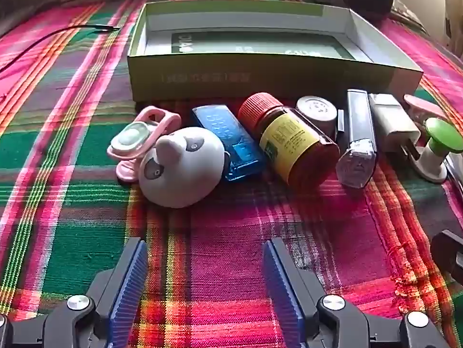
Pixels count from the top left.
Operator: Suppose an object were set at the exact midpoint of the red-capped bottle at 299,152 and the pink clip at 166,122. Would it show up right of the red-capped bottle at 299,152 in the image? Format: JSON
Robot: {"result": "no"}
Operator: To swap the places of the pink clip and the red-capped bottle at 299,152, which way in the image must the red-capped bottle at 299,152 move, left or right? Format: JSON
Robot: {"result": "left"}
